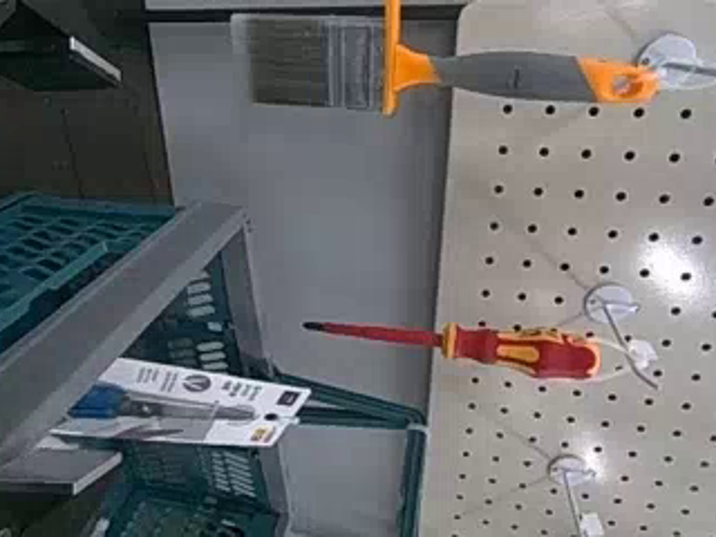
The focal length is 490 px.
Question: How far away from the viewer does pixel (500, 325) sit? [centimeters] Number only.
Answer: 41.0

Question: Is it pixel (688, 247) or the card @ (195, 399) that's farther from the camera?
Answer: pixel (688, 247)

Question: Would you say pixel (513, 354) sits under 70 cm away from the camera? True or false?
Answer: True.

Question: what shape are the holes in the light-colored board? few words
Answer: small and round

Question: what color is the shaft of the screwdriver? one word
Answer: red

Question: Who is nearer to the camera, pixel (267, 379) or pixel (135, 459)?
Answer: pixel (267, 379)

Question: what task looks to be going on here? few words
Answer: hanging or picking hand tools at a pegboard

